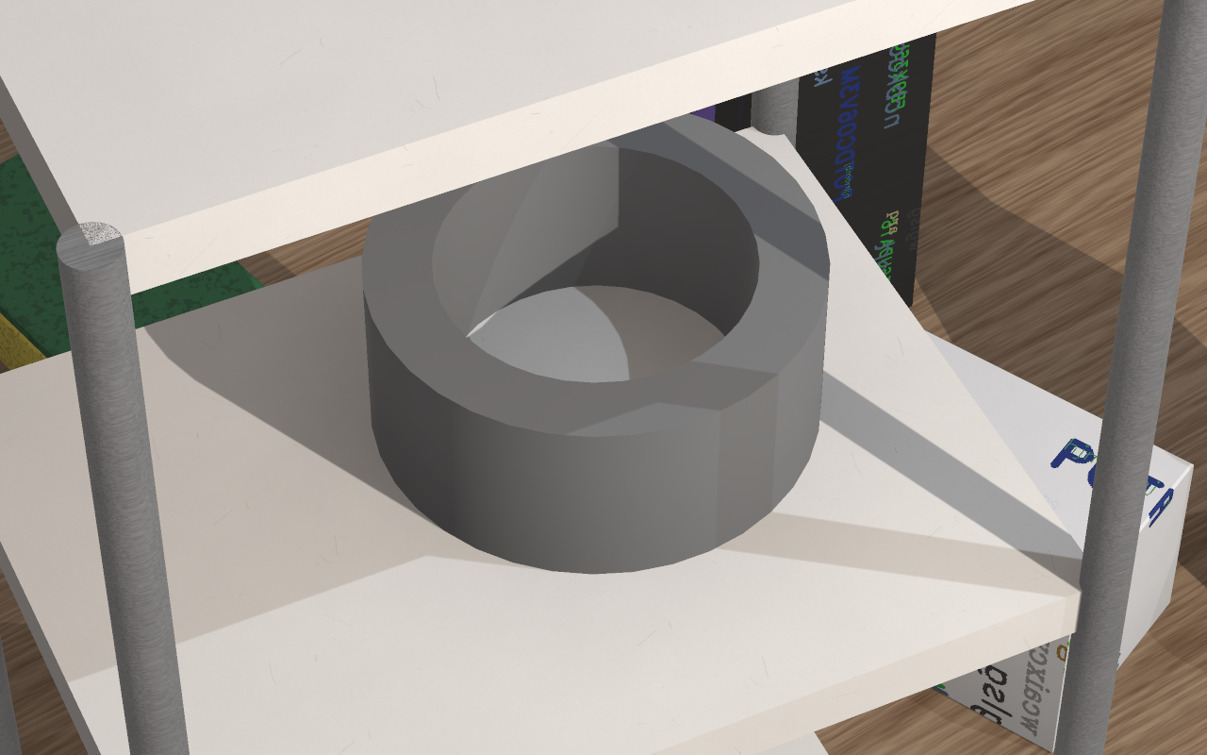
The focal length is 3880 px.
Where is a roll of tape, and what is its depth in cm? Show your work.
Position in the image: (613, 440)
Endpoints: (375, 438), (828, 290)
Size in the image = sqrt((828 - 375)**2 + (438 - 290)**2) = 477 px
True size ~ 11.3 cm
Depth = focal length * true size / size in the image = 3880 * 11.3 / 477 = 91.9 cm
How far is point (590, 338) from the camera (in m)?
0.948
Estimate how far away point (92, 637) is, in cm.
88.5
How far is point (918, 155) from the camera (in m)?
1.211
